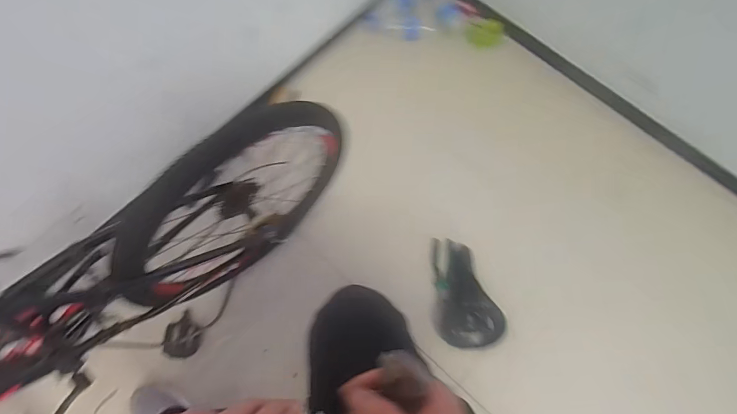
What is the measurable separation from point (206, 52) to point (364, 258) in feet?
2.03

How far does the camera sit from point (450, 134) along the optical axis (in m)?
0.97

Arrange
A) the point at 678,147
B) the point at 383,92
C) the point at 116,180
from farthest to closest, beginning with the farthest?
the point at 383,92 → the point at 116,180 → the point at 678,147

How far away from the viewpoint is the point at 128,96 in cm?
81.9

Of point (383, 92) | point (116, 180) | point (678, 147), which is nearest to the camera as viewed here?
point (678, 147)

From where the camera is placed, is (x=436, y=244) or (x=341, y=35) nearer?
(x=436, y=244)

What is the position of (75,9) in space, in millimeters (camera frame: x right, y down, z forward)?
(-542, -364, 712)

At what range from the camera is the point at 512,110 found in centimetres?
102.9

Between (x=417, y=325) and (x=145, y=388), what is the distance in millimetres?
590

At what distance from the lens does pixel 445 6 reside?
111.8 cm

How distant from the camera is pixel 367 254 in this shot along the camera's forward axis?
959mm

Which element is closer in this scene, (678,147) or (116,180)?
(678,147)

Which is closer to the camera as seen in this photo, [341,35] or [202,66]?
[202,66]

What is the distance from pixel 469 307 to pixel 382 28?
2.535ft

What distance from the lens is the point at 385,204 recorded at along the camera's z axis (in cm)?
95.9

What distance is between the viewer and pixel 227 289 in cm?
88.4

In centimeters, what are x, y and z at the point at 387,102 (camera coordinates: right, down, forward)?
(4.8, -26.7, 98.0)

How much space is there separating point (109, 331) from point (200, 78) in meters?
0.58

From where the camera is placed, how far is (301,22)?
0.98 m

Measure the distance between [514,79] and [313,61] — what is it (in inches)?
21.25

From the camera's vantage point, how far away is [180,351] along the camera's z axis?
84.9cm

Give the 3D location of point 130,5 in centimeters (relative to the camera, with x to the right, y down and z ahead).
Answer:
(-48.1, -40.8, 78.0)

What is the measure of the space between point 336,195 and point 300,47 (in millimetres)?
402
